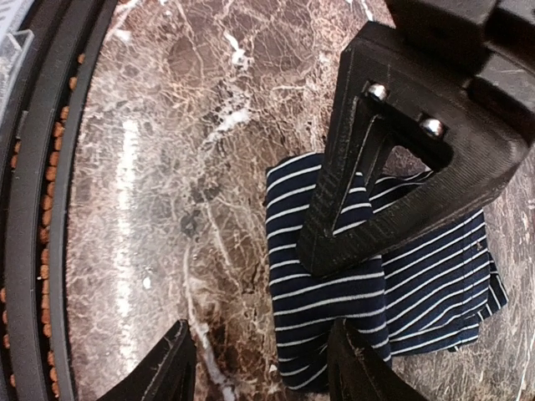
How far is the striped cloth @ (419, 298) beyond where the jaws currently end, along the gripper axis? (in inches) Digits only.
0.8

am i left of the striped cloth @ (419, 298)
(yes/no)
yes

